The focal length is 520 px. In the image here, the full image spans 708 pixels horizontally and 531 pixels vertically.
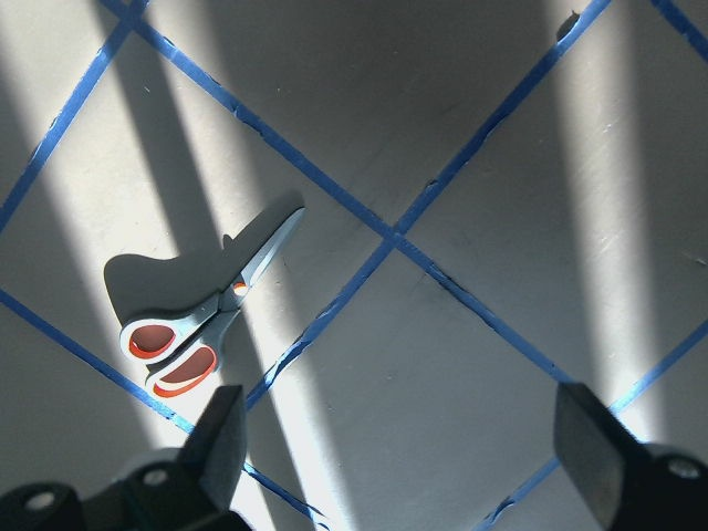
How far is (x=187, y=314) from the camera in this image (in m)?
0.396

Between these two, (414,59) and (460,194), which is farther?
(460,194)

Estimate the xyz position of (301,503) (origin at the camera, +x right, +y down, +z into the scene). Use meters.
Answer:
(-0.054, 0.212, 0.455)

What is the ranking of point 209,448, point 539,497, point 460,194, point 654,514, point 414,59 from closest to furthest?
point 654,514, point 209,448, point 414,59, point 460,194, point 539,497

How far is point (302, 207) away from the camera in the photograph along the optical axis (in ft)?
1.256

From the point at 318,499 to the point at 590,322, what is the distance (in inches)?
10.84

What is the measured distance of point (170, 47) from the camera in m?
0.355

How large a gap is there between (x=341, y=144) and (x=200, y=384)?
0.736ft

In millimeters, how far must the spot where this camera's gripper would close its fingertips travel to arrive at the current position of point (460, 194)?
247

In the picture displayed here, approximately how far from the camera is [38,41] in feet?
1.161

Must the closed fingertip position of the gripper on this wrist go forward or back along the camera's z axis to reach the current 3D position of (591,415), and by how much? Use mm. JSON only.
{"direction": "back", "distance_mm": 38}

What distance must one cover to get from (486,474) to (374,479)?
97 millimetres

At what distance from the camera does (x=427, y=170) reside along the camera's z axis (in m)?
0.376

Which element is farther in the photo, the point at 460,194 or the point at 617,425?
the point at 460,194

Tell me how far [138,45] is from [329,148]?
14.7 cm

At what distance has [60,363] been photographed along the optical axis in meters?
0.419

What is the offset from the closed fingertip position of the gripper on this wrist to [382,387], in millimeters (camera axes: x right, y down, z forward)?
(4, 63, 265)

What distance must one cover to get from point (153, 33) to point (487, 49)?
0.750 feet

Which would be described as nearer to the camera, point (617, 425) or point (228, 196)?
point (617, 425)

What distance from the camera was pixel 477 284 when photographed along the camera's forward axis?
400 millimetres

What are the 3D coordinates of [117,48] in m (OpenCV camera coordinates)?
(-0.169, -0.149, 0.355)

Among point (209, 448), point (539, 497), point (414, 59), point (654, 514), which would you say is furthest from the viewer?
point (539, 497)

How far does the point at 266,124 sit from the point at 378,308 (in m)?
0.161

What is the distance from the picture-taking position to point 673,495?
0.088m

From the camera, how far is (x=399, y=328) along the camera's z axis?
41.0cm

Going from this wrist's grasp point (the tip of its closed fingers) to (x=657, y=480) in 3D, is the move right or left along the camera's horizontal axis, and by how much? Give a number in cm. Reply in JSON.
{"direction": "right", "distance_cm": 4.2}

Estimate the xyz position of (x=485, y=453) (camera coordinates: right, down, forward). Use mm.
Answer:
(104, 161, 441)
